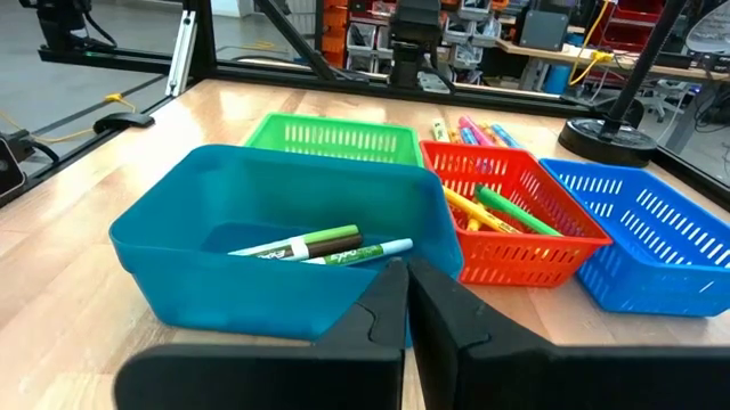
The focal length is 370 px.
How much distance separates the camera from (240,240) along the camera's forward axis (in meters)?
0.290

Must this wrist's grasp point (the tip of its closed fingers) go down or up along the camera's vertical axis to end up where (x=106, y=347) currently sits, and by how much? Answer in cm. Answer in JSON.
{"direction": "down", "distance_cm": 5.7}

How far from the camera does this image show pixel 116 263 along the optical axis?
10.15 inches

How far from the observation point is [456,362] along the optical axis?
0.209ft

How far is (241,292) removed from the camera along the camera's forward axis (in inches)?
7.63

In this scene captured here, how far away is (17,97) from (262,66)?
2.831 metres

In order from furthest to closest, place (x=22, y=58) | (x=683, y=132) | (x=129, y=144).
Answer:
(x=22, y=58), (x=683, y=132), (x=129, y=144)

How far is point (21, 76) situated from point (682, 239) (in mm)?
3936

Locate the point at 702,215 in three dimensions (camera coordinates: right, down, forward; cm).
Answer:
(27.1, 0.5, 30.0)

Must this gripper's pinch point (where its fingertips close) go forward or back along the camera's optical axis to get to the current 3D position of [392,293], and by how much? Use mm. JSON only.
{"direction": "back", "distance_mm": 29}

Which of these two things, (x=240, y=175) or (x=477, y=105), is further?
(x=477, y=105)

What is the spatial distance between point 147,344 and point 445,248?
0.180 metres

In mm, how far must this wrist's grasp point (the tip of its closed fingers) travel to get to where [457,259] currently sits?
101

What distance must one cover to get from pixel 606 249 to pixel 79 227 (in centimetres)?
39.2

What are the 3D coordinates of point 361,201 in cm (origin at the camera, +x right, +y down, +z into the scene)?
(-0.5, -0.7, 29.2)

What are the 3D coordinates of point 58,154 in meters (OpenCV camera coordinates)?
(-0.315, -0.057, 0.379)

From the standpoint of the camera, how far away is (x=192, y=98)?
1.852ft

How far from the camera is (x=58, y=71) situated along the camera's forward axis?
3.031 m

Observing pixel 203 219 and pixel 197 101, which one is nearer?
pixel 203 219

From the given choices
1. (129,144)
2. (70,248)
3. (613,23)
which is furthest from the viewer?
(613,23)

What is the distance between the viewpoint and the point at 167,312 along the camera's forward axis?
209mm

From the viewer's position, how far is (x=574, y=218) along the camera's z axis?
0.284 metres

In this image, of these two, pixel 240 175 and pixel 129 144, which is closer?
pixel 240 175

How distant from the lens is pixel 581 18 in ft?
11.461

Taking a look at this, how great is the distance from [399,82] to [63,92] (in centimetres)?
302.3

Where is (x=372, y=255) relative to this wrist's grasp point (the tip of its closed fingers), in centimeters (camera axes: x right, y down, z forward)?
(-0.7, 1.5, 16.8)

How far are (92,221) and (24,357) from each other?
0.418 feet
